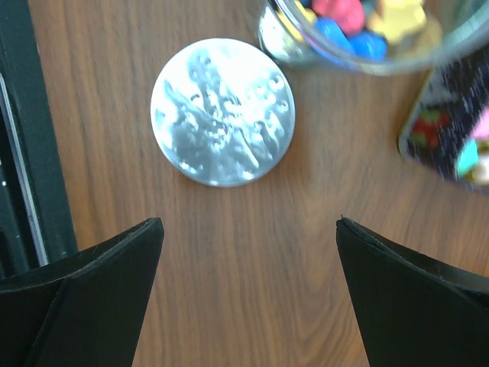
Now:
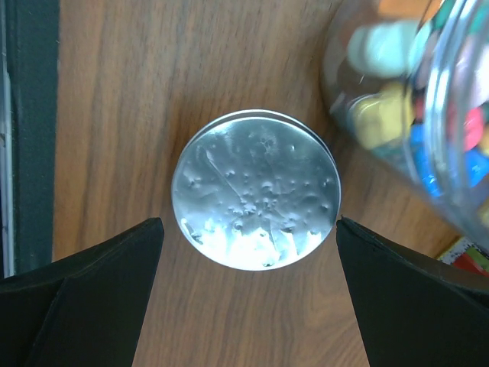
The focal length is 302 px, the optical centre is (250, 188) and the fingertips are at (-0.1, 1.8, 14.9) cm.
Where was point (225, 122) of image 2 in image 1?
[179, 54]
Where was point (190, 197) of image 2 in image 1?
[170, 129]
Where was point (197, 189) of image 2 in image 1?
[173, 120]
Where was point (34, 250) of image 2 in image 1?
[59, 231]
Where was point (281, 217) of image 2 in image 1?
[249, 125]
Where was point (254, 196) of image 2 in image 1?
[221, 112]
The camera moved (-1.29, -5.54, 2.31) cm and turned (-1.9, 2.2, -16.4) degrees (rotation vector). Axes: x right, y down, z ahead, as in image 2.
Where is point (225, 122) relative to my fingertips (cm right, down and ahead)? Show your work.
Match in image 1: (179, 54)
Lens distortion: small
With the camera's turn undone = (179, 54) rotated by (1.9, -2.2, 16.4) degrees = (209, 24)
Disparity in y = 24 - 122 = -98 px
Pixels from centre = 24 - 188 = -164 px
Depth = (focal length * move down - pixels from centre * move ahead) / disparity = (302 * (-5.54) - (-164) * 2.31) / (-98) = (-1673.08 - (-378.84)) / (-98) = -1294.24 / (-98) = 13.2 cm
Right of the camera = (x - centre x) * depth / focal length = (225 - 250) * 13.2 / 302 = -1.1 cm
Down from the camera = (y - centre y) * depth / focal length = (122 - 188) * 13.2 / 302 = -2.9 cm
Offset = (right, down, depth) - fingertips = (-1.1, -2.9, 13.2) - (-0.1, 1.8, 14.9) = (-1.0, -4.7, -1.7) cm
Would the fingertips close on that exact spot? no
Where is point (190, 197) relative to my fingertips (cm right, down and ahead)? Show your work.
Match in image 1: (170, 129)
Lens distortion: small
With the camera's turn undone = (170, 129) rotated by (1.9, -2.2, 16.4) degrees = (179, 96)
Disparity in y = 96 - 197 = -101 px
Pixels from centre = 96 - 188 = -92 px
Depth = (focal length * move down - pixels from centre * move ahead) / disparity = (302 * (-5.54) - (-92) * 2.31) / (-101) = (-1673.08 - (-212.52)) / (-101) = -1460.56 / (-101) = 14.5 cm
Right of the camera = (x - centre x) * depth / focal length = (190 - 250) * 14.5 / 302 = -2.9 cm
Down from the camera = (y - centre y) * depth / focal length = (197 - 188) * 14.5 / 302 = 0.4 cm
Offset = (right, down, depth) - fingertips = (-2.9, 0.4, 14.5) - (-0.1, 1.8, 14.9) = (-2.8, -1.4, -0.4) cm
Would the fingertips close on that exact spot? maybe
